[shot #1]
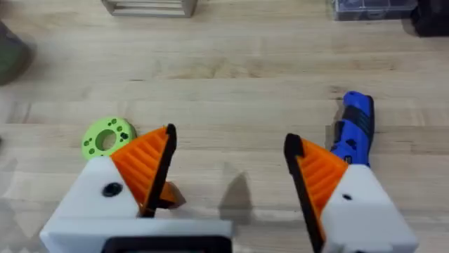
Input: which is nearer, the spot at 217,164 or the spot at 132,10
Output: spot at 217,164
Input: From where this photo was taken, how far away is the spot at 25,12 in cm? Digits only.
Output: 60.7
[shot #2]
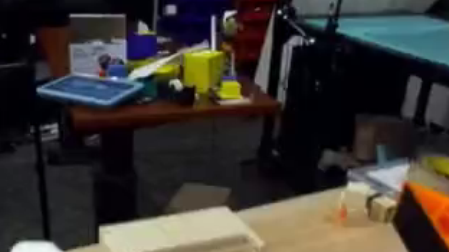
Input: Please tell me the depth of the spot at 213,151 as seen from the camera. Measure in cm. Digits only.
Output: 322.8
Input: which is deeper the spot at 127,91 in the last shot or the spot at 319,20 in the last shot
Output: spot at 319,20 in the last shot
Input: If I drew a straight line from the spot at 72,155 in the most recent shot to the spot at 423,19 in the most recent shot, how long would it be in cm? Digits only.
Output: 203.6
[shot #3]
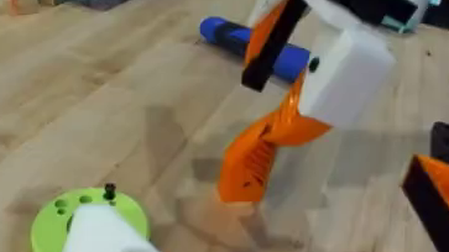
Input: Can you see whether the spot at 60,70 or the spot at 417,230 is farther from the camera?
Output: spot at 60,70
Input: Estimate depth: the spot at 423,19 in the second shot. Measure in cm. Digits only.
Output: 285.3
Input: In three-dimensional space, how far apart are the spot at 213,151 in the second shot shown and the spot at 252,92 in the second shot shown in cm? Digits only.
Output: 142.2
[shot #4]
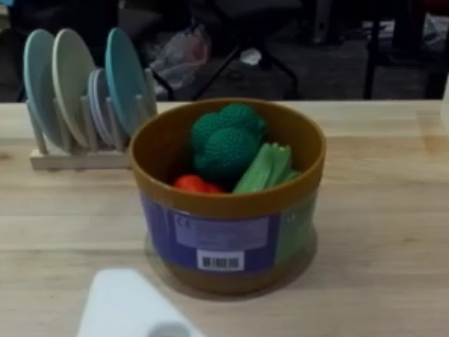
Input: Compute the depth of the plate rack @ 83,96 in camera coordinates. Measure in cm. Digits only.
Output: 52.8
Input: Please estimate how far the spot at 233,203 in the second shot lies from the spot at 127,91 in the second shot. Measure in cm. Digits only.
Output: 113.9
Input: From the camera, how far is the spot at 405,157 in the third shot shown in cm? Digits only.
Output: 51.1
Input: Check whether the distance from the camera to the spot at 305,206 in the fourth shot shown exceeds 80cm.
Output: No.
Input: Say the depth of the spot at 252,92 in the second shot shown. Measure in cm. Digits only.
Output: 184.1
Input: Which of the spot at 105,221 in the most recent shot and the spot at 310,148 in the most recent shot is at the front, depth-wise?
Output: spot at 310,148 in the most recent shot
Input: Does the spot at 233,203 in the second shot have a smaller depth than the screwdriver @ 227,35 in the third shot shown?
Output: No.
